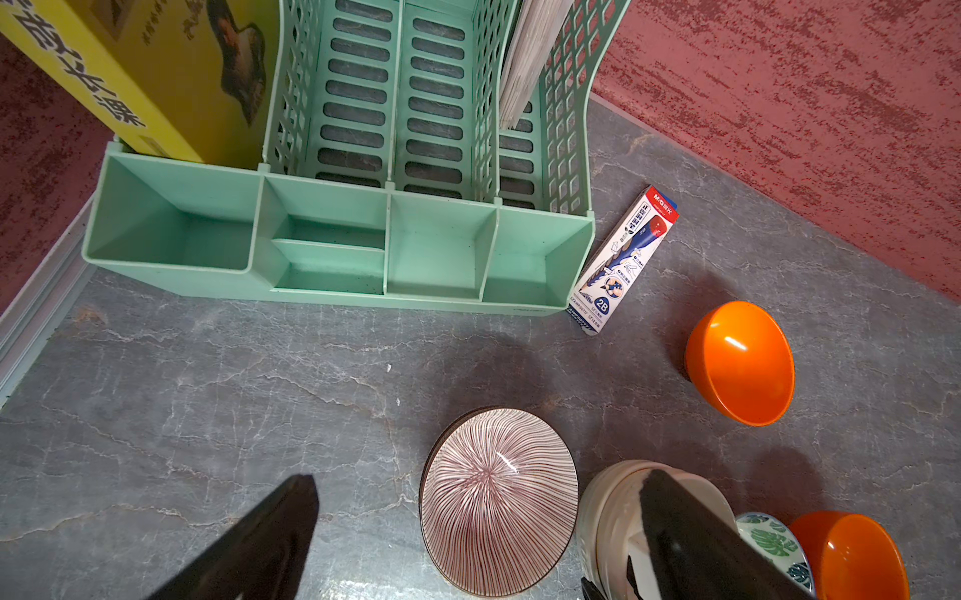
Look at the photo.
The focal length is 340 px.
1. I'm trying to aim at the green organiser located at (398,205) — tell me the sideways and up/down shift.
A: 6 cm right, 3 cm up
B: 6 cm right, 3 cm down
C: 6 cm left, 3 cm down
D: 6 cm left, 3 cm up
D
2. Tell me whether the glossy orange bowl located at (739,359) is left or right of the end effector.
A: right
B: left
A
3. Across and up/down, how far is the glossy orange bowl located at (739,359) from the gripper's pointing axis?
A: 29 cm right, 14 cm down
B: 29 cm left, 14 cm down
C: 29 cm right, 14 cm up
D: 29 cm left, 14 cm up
A
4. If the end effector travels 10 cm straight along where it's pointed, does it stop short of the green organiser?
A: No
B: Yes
B
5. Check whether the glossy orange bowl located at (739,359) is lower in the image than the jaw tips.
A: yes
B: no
B
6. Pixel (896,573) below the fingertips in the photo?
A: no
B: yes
B
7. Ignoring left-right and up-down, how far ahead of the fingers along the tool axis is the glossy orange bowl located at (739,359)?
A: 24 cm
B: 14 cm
A
